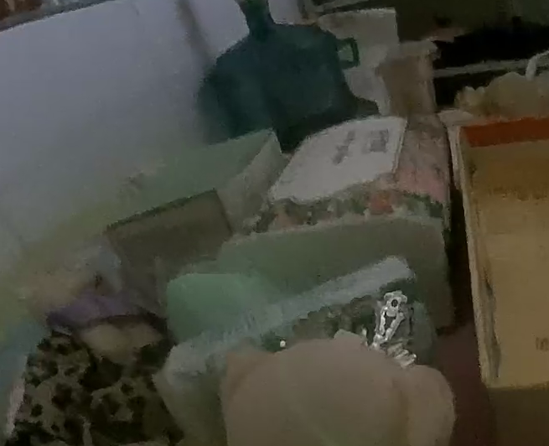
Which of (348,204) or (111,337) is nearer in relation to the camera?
(348,204)

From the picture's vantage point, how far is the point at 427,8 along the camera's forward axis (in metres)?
1.889

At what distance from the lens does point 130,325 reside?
22.2 cm

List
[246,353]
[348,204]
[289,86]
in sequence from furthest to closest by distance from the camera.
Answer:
[289,86]
[348,204]
[246,353]

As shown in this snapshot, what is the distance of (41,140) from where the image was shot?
59.7 cm

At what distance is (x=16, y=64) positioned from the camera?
0.571 m

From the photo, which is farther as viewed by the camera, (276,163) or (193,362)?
(276,163)

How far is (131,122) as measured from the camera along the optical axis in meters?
0.783

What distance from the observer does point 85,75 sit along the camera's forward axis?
2.286 ft

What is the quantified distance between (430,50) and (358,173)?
4.198 ft

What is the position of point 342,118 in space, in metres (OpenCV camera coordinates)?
(0.130, -0.214, 1.024)

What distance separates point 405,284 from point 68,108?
0.631 meters

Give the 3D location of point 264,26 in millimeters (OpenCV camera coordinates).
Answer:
(-26, -395, 978)

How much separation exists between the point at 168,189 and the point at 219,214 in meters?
0.040

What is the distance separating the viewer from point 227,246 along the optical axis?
0.646 feet

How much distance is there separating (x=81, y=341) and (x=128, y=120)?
62.3 centimetres

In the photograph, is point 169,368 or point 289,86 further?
point 289,86

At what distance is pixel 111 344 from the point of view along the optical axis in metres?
0.207

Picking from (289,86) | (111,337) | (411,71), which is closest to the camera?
(111,337)

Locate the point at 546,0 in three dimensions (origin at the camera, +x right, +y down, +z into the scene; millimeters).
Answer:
(1002, -961, 1720)

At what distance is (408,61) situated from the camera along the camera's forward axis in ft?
4.314

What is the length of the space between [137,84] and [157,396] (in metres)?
0.731

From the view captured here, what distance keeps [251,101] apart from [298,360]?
945mm
